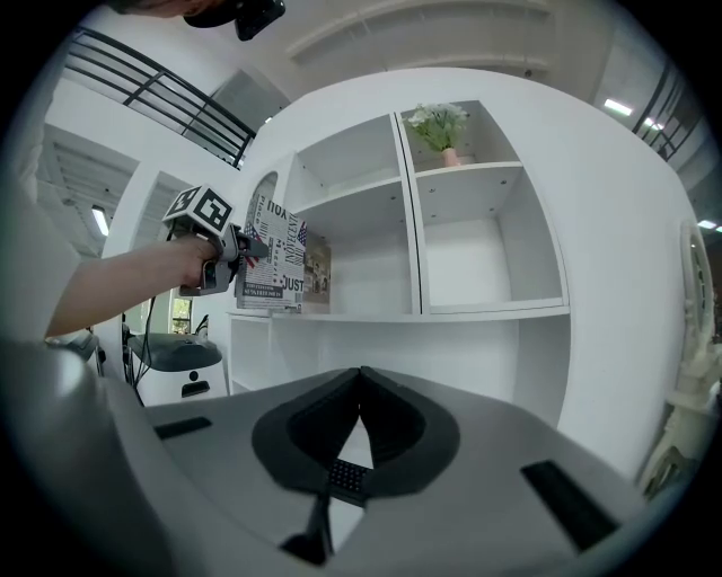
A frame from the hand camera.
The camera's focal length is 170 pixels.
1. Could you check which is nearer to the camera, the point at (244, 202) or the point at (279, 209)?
the point at (279, 209)
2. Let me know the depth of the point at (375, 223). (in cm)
I'd estimate 55.3 cm.
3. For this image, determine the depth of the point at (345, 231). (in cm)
Estimated at 60.3 cm.
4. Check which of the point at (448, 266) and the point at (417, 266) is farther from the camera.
The point at (448, 266) is farther.
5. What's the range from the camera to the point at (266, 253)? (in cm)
About 33.0 cm.
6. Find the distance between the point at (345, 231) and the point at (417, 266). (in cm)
Just about 37.1 cm.
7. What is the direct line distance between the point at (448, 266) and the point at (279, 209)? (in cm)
Around 51.0 cm.
